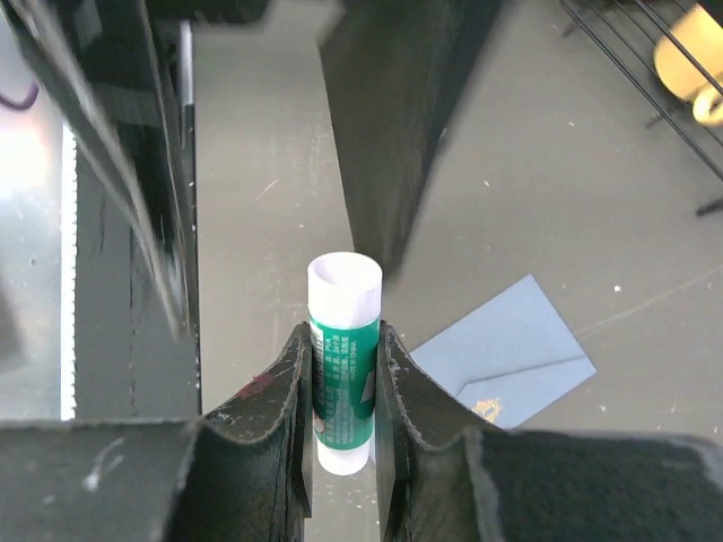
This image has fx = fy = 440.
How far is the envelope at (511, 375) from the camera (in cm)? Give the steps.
True span ≈ 11.0 cm
Opposite edges: (470, 312), (536, 412)
Span in the image = √((536 − 470)² + (412 − 312)²) = 120 px
Distance from the camera = focal length × true span ÷ span in the image = 440 × 11.0 ÷ 120 = 40.3 cm
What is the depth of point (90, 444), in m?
0.032
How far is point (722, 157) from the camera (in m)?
0.434
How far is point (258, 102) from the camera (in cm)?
44.3
